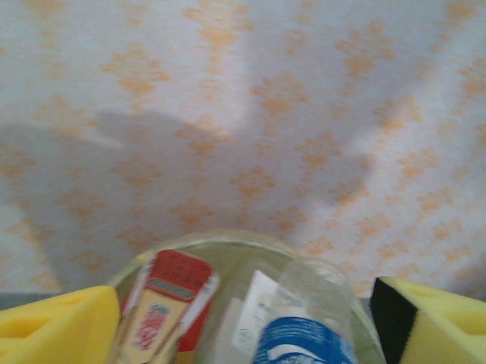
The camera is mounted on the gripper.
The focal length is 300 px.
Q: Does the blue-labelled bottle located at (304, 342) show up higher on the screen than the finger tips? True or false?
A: False.
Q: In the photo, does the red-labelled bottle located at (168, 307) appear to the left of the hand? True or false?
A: True.
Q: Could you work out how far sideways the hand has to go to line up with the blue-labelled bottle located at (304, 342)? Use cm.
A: Estimate: 3.8 cm to the right.
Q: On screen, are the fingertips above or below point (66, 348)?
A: In the picture, the fingertips are above point (66, 348).
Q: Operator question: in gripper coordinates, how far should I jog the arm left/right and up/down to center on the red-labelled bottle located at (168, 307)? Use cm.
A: Shift 5.4 cm to the left and 10.4 cm down.
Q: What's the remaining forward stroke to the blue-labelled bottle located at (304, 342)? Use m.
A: Approximately 0.053 m.
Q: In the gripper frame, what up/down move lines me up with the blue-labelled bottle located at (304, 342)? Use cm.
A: Shift 9.6 cm down.
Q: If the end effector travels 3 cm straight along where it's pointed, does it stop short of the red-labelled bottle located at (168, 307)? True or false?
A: True.
